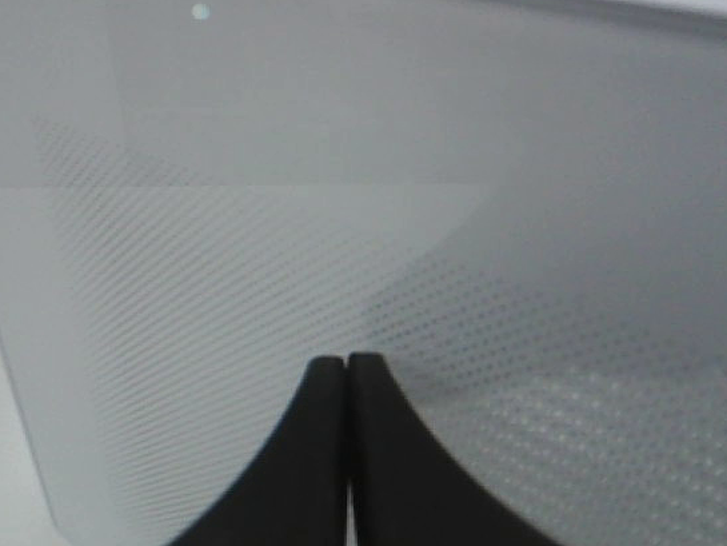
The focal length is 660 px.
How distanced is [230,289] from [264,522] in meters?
0.09

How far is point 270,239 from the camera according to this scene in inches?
5.70

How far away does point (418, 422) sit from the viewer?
94 mm

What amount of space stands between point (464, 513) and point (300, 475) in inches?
0.80

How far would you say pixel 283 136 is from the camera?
0.431 feet

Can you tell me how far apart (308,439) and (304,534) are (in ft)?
0.07

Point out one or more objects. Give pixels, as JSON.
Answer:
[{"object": "microwave door", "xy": [326, 191]}]

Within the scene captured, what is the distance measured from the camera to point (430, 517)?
72mm

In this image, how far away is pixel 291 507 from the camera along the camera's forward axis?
0.243ft

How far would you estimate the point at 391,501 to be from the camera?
75mm

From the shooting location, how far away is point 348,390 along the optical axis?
10.4cm

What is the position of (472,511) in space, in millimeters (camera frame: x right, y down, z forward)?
(12, 26, 73)

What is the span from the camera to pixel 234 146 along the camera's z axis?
140 mm

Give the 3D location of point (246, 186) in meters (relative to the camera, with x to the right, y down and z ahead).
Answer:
(-0.026, -0.019, 0.143)
